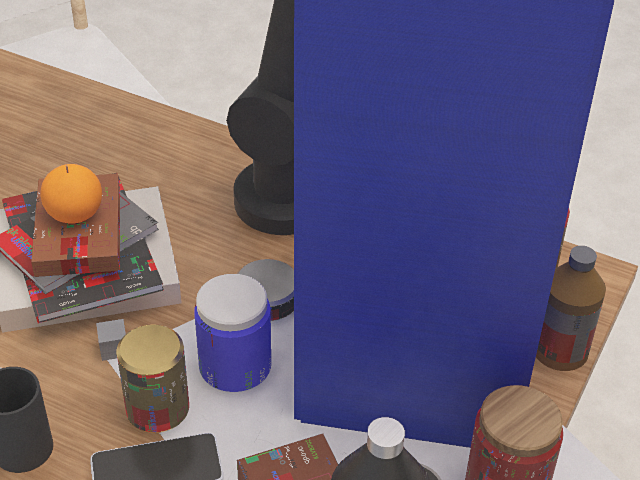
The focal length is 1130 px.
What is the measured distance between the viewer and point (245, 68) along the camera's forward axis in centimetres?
300.6

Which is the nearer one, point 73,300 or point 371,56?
point 371,56

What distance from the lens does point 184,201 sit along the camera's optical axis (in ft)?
5.24

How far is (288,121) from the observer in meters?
1.41

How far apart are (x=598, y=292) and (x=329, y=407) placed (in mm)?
338

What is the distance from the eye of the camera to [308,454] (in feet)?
3.91

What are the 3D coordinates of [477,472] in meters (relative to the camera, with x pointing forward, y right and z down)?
(1.164, 0.162, 0.240)

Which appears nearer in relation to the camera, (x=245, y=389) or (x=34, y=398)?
(x=34, y=398)

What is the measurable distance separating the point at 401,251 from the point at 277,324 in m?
0.36

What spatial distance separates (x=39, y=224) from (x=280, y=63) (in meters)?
0.36

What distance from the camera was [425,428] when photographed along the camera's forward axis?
128.1 centimetres

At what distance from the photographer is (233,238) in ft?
5.06

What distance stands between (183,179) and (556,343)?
59.6 centimetres

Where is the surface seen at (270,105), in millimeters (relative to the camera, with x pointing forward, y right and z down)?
(1410, -62, -168)

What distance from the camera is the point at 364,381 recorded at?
124.4cm

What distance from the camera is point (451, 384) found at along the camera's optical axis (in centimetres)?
122.3

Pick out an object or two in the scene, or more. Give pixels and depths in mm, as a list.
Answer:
- block (110,337): 1361 mm
